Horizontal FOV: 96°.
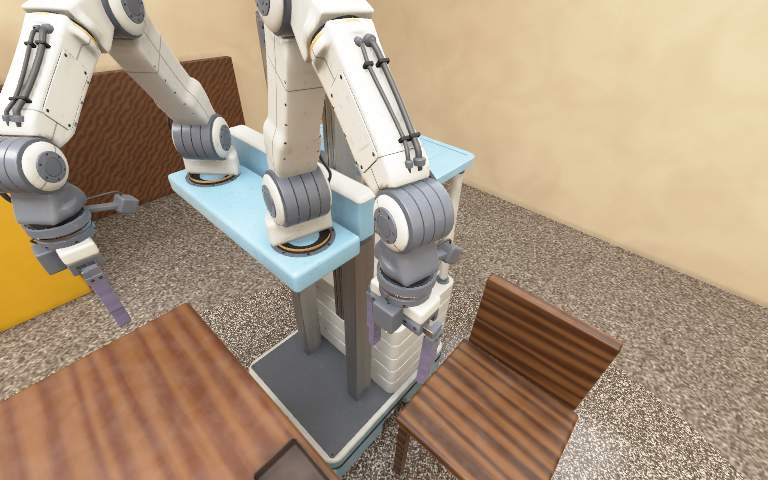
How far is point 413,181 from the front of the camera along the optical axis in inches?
13.29

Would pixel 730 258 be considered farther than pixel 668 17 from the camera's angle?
Yes

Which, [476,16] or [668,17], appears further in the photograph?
[476,16]

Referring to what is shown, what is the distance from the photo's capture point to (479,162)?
306.4cm

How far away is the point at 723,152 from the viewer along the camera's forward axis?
1981mm

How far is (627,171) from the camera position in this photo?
233.9 cm

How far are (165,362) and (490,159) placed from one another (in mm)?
2754

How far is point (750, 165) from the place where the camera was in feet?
6.33

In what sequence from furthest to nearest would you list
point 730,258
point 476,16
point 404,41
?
1. point 404,41
2. point 476,16
3. point 730,258

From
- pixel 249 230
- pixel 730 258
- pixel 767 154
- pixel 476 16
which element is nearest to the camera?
pixel 249 230

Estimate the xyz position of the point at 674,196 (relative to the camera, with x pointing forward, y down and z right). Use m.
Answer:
(2.225, -0.278, 1.856)

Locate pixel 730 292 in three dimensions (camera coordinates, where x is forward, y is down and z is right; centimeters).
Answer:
(224.9, 33.9, 223.8)

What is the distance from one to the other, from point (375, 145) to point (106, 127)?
9.494ft

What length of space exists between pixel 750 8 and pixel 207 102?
2.50m

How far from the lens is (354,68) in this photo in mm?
326

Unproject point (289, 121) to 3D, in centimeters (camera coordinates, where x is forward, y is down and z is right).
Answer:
(49.3, -16.8, -13.4)

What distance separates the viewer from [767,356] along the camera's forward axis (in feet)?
6.16

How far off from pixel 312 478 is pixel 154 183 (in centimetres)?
285.4

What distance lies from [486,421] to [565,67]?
228.4 cm

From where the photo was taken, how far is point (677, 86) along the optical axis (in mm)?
1989

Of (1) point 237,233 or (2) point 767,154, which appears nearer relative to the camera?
(1) point 237,233

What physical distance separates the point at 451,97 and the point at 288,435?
2.87 m

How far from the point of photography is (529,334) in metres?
1.12
